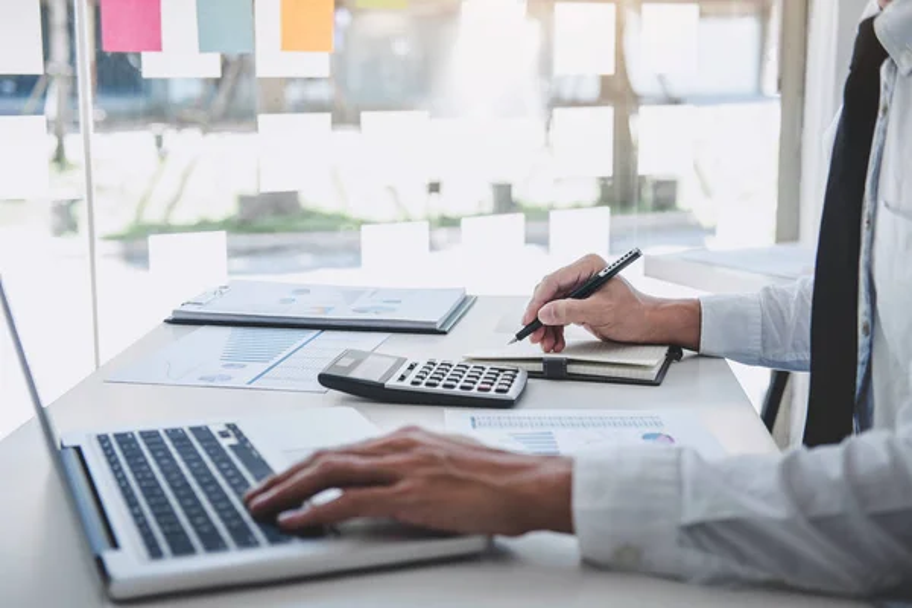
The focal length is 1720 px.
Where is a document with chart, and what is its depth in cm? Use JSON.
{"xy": [248, 359], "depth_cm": 149.1}
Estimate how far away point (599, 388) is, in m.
1.402
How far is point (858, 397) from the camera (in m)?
1.400
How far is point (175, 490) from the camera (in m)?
1.116
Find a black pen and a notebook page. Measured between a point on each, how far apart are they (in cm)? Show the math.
Black pen: pixel (587, 289), depth ≈ 151.5 cm
Notebook page: pixel (579, 353), depth ≈ 147.4 cm
Difference across the image ≈ 5.6 cm
Depth difference = 151.5 − 147.4 = 4.1 cm
Distance = √(difference across the image² + depth difference²) = √(5.6² + 4.1²) = 6.9 cm
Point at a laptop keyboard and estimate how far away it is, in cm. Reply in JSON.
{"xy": [186, 491], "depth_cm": 111.4}
